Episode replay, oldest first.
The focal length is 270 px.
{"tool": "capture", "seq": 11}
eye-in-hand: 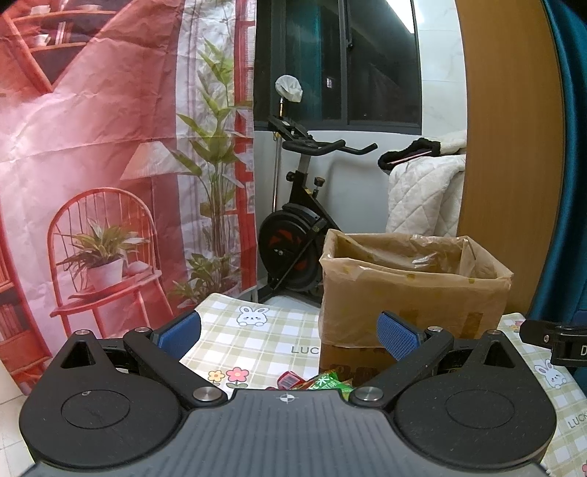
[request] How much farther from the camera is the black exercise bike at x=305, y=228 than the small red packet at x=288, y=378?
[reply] About 102 centimetres.
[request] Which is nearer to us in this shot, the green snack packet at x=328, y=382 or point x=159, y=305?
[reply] The green snack packet at x=328, y=382.
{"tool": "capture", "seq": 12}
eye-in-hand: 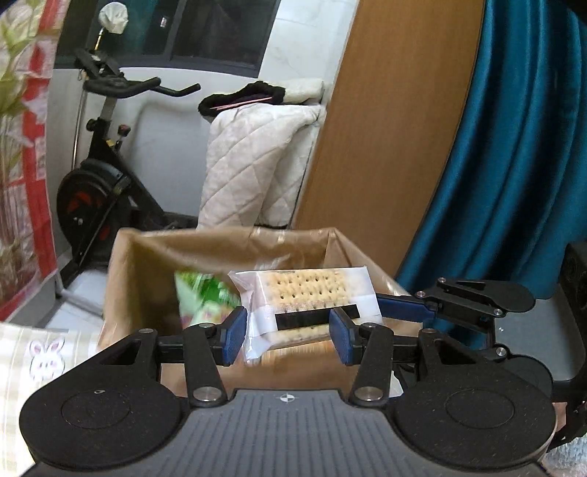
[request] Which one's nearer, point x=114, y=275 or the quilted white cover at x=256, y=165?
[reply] Point x=114, y=275.
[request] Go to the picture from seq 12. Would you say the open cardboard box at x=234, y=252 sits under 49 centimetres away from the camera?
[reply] Yes.
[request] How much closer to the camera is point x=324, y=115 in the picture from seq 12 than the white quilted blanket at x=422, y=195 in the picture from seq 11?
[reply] 33 centimetres.
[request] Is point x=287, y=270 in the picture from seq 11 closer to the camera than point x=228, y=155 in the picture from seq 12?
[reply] No.
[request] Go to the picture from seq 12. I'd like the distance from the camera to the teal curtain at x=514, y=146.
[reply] About 45 centimetres.
